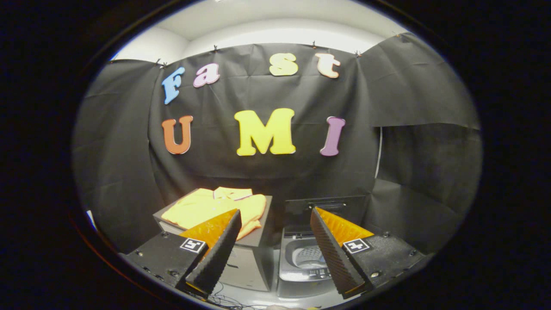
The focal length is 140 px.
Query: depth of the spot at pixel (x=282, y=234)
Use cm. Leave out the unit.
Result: 55.1
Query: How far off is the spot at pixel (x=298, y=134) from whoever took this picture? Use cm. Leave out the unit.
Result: 82.6
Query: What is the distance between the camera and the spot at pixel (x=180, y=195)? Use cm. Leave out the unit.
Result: 89.6
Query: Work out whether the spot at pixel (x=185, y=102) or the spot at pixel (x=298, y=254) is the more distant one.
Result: spot at pixel (x=185, y=102)
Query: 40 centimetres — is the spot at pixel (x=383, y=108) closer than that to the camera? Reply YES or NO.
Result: NO
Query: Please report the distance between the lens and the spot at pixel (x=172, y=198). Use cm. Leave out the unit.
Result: 89.6
